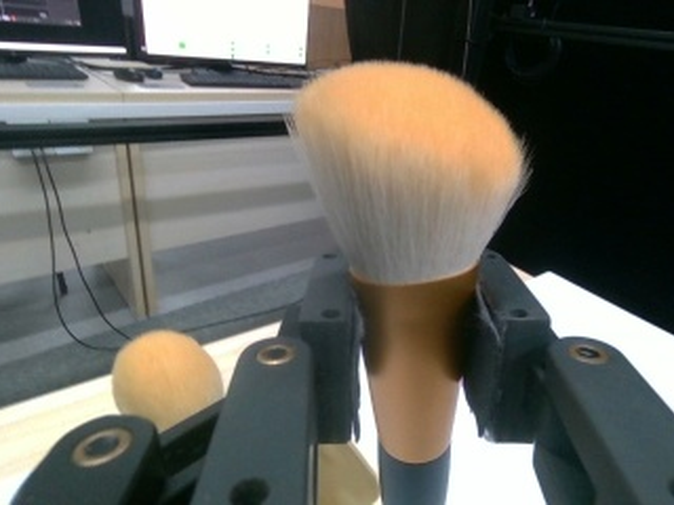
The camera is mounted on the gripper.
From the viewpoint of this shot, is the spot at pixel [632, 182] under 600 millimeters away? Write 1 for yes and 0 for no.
0
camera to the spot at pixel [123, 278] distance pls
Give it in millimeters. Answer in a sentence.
Looking through the camera, the spot at pixel [123, 278] is about 1552 millimeters away.
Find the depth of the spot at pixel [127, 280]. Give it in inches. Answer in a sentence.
The distance between the lens and the spot at pixel [127, 280] is 59.7 inches.
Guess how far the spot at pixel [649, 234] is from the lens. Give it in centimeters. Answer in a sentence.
The camera sees the spot at pixel [649, 234] at a depth of 113.9 centimeters.
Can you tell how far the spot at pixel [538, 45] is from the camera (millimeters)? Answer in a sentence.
Looking through the camera, the spot at pixel [538, 45] is about 1326 millimeters away.
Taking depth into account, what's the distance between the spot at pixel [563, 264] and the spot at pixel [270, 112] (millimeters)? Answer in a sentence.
The spot at pixel [563, 264] and the spot at pixel [270, 112] sit about 970 millimeters from each other.
